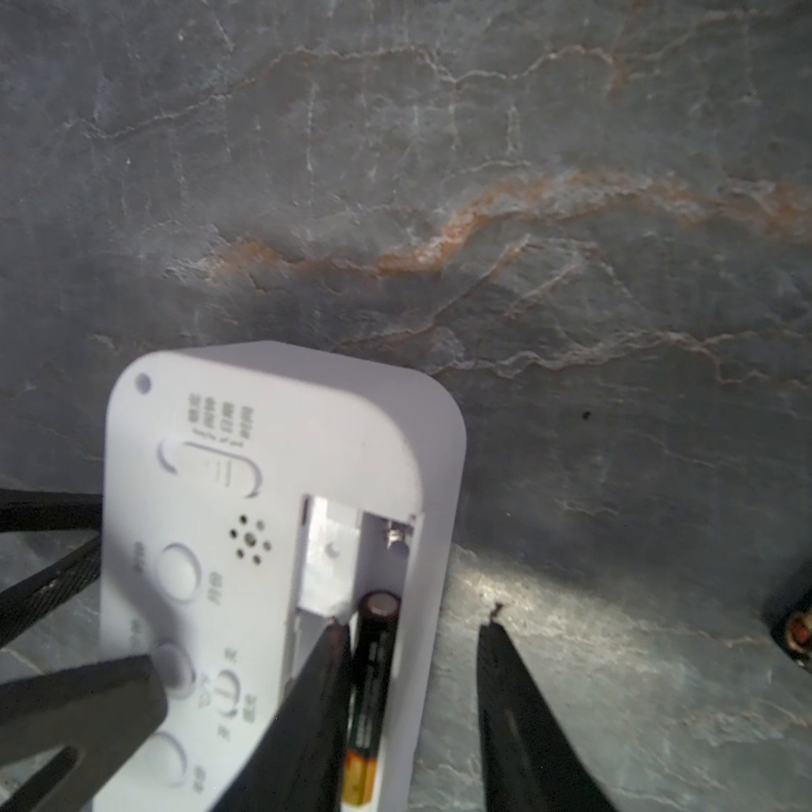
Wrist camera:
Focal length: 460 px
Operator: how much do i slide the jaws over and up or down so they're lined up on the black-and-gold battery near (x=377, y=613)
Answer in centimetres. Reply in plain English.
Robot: The offset is 0.7 centimetres left and 1.0 centimetres up.
